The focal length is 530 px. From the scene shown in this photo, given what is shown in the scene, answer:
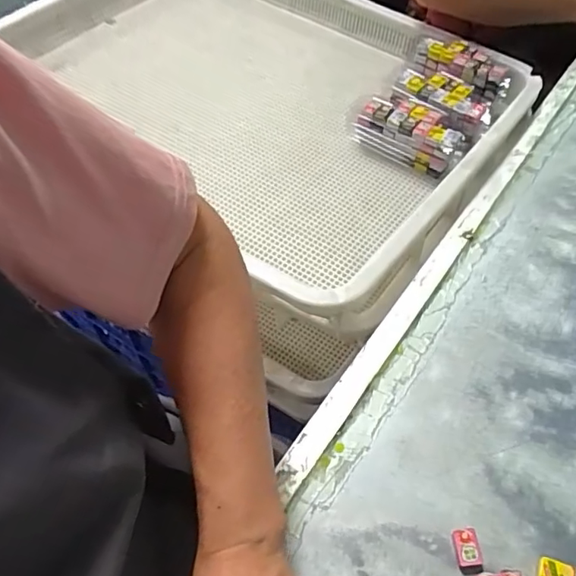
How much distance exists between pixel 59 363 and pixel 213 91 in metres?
0.651

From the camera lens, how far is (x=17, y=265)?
0.853 feet

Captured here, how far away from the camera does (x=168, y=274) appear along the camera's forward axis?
0.351m

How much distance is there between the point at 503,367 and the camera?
44.5cm

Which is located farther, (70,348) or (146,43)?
(146,43)

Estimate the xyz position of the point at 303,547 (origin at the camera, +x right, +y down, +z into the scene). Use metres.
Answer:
(0.013, 0.190, 0.372)

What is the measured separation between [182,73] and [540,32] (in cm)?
51.6

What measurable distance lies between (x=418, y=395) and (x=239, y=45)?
62.1 centimetres

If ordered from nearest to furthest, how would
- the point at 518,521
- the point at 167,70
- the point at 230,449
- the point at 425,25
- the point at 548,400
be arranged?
1. the point at 230,449
2. the point at 518,521
3. the point at 548,400
4. the point at 425,25
5. the point at 167,70

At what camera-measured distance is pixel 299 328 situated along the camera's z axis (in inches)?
23.16

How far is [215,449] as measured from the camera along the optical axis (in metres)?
0.327

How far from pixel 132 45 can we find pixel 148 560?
76.3 cm

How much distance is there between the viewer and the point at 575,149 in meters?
0.622

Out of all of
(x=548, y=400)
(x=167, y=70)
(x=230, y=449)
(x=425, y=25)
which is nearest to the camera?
(x=230, y=449)

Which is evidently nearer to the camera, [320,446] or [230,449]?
[230,449]

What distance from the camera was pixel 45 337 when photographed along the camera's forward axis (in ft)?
0.834

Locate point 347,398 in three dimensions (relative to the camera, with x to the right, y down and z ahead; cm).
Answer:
(5.4, 9.6, 44.6)

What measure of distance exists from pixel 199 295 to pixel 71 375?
0.340ft

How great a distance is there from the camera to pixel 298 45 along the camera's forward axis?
82.0 cm

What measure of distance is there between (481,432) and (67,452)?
0.307m

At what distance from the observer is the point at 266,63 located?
32.11 inches

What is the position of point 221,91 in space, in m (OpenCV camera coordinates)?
(-0.083, -0.273, 0.825)

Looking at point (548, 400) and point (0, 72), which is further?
point (548, 400)
